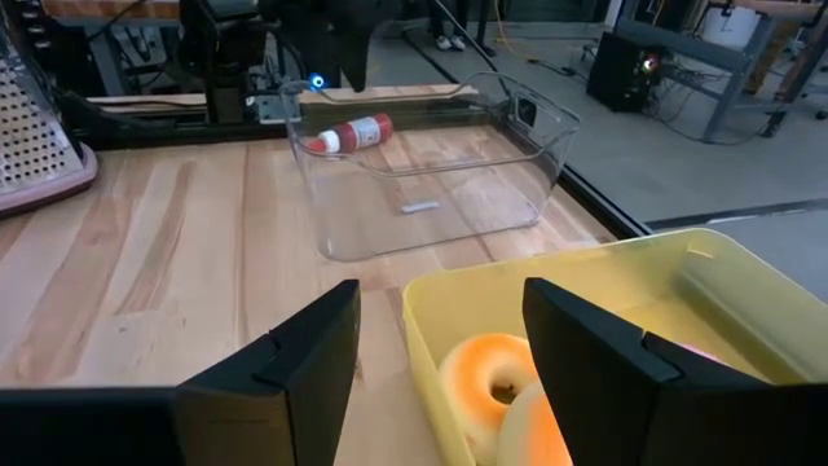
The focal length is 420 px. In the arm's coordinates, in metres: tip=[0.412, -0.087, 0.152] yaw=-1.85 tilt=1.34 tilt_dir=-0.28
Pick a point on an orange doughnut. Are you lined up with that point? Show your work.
Orange doughnut: pixel (492, 381)
Spot straight below the gripper: below the picture
Error right in the picture ≈ 0.038 m
Error up in the picture ≈ 0.077 m
Picture right, in the arm's axes = (cos(yaw), sin(yaw)) = (cos(-1.85), sin(-1.85)) = (-0.276, -0.961)
Picture up, in the arm's axes = (-sin(yaw), cos(yaw)) = (0.961, -0.276)
Move = error right · picture right + error up · picture up = 0.038 · (-0.276, -0.961) + 0.077 · (0.961, -0.276) = (0.064, -0.058) m
Target = tip + move = (0.412, -0.087) + (0.064, -0.058) = (0.476, -0.145) m
Length of the move = √(0.064² + (-0.058)²) = 0.086 m
Lined up (within 0.02 m)? 0.086 ≥ 0.02, so no
